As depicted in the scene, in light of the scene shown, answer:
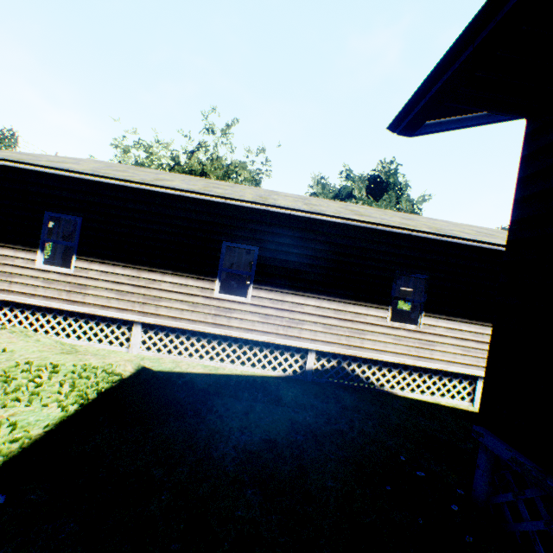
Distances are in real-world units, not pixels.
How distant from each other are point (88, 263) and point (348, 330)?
7.60 meters

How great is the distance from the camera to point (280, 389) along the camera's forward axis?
7027 millimetres

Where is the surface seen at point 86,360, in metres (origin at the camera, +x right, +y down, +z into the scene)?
(-3.38, 1.50, 4.93)

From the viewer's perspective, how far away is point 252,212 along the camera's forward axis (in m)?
7.77

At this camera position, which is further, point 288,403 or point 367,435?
point 288,403

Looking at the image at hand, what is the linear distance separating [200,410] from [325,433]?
5.80 feet

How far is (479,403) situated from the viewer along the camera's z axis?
307 cm

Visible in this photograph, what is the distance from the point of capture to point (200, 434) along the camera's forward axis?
3.33m

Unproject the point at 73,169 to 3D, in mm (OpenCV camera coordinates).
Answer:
(-4815, -2525, 6543)

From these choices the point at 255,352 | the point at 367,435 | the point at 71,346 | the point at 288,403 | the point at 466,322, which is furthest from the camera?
the point at 255,352

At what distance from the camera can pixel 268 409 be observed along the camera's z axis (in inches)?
166

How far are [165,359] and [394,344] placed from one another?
6.53 m

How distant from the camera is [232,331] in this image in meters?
7.85

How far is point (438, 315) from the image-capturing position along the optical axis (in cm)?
801

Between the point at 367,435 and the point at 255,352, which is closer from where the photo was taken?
the point at 367,435

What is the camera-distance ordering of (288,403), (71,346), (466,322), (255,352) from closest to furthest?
(288,403) < (71,346) < (466,322) < (255,352)

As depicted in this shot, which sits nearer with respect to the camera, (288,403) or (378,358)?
(288,403)

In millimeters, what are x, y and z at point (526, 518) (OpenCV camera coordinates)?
(2246, 2168, 2482)

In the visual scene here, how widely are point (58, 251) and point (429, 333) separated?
13594 mm

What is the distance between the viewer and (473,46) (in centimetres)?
220

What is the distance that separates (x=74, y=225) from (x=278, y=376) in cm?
1047

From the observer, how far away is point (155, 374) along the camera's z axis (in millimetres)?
4066

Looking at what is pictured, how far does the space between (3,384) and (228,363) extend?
499 centimetres
